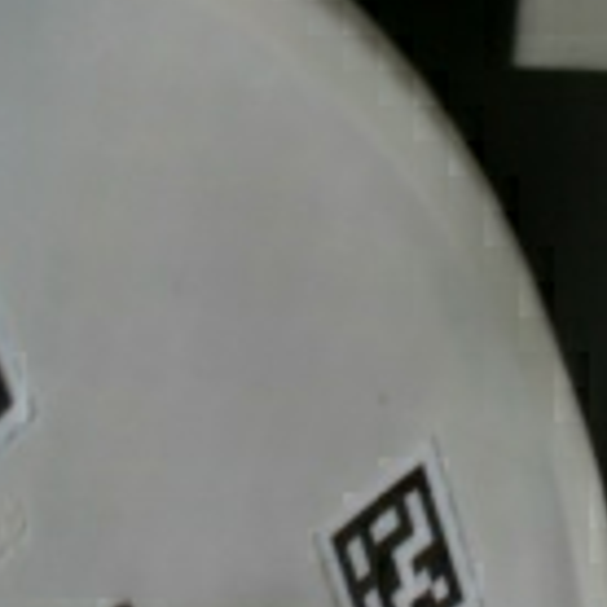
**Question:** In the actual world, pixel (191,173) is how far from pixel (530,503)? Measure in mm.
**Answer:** 69 millimetres

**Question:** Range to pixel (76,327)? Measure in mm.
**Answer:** 128 millimetres

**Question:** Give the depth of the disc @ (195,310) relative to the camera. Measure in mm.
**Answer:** 125 millimetres

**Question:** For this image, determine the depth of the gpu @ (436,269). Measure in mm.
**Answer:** can't see any gpu

